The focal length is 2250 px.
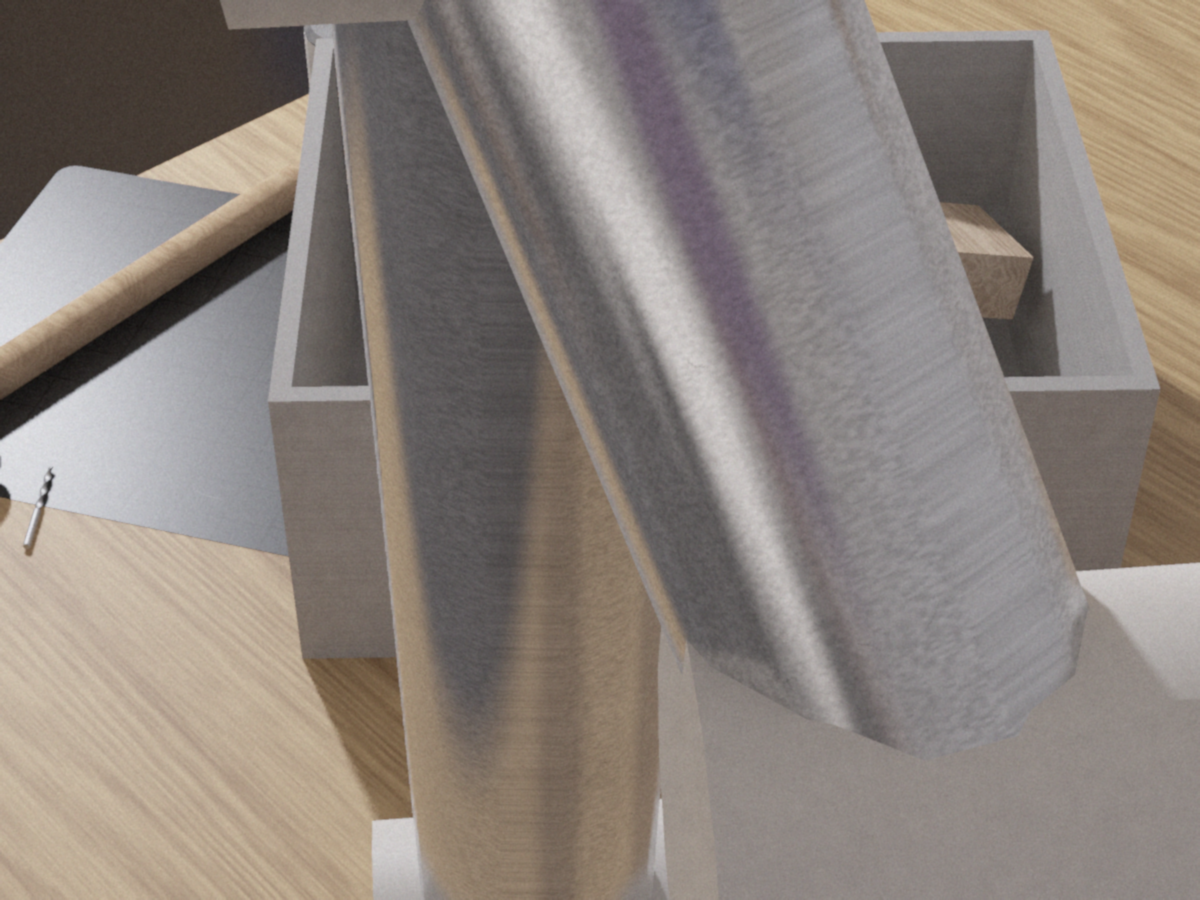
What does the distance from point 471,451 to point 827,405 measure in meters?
0.139

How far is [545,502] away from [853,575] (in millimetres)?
140

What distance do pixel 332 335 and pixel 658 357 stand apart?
2.676 ft

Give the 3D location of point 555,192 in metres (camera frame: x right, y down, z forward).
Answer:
(-0.008, -0.045, 0.393)

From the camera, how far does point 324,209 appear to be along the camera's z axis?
45.80 inches

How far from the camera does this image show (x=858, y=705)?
407mm

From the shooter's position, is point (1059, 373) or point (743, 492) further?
point (1059, 373)

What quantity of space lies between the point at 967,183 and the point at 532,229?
923 millimetres

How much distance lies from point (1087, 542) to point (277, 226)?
560 mm

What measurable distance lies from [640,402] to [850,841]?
0.087 meters

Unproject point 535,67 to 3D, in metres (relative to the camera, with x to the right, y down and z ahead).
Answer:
(-0.011, -0.065, 0.383)

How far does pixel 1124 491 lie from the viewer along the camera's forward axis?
1.053 metres

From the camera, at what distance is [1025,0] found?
157.7 cm

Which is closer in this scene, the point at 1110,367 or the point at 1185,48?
the point at 1110,367

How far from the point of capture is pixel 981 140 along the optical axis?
4.161 ft

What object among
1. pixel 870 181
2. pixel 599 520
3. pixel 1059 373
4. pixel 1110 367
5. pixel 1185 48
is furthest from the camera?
pixel 1185 48

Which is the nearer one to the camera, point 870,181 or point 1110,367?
point 870,181

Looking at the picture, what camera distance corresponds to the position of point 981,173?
128.4cm

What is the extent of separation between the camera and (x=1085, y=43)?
1.536m

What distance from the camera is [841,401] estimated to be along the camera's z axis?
39.4 cm

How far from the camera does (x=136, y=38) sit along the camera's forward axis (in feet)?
10.482

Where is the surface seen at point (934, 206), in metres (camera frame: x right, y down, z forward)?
(0.061, -0.045, 0.411)

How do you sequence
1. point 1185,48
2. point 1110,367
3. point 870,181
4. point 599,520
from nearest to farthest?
point 870,181 < point 599,520 < point 1110,367 < point 1185,48
